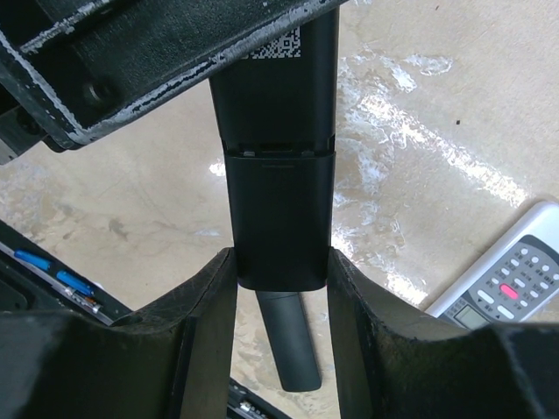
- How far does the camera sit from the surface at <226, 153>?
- ~12.0 cm
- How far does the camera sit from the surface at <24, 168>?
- ~34.0 cm
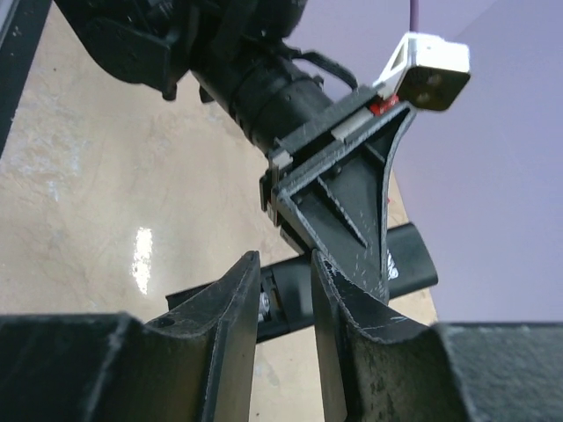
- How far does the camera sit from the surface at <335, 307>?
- ~8.5 cm
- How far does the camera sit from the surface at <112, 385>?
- ~3.3 cm
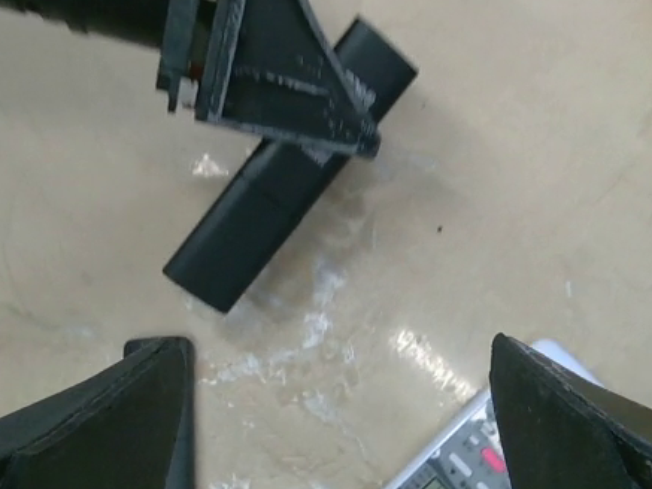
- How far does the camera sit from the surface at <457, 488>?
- ~28.5 cm
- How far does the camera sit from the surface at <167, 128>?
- ~38.1 cm
